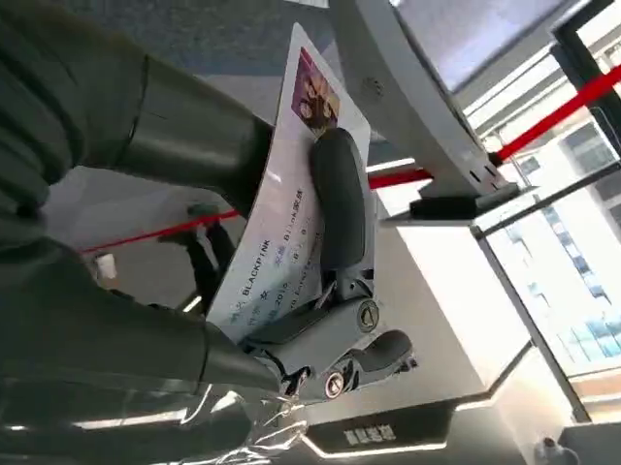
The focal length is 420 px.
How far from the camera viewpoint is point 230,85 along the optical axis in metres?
1.790

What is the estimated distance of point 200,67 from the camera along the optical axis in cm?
160.1

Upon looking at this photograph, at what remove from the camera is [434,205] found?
3.856 feet

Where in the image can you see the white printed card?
(285,203)

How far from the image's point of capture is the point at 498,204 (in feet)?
3.619

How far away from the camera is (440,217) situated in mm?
1107

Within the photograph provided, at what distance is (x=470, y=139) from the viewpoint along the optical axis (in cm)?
128.4
